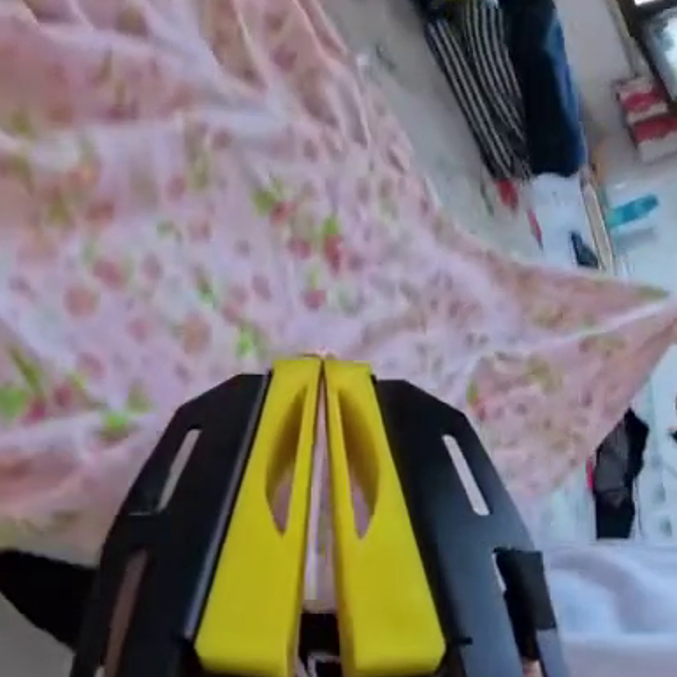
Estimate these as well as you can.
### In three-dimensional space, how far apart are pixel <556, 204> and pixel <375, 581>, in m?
1.282 m

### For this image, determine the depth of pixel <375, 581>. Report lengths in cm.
7.0 cm

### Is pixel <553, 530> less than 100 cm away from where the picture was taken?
yes

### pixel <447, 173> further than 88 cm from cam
no

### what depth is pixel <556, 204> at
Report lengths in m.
1.166 m

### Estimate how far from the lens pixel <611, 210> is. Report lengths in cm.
198.7 cm

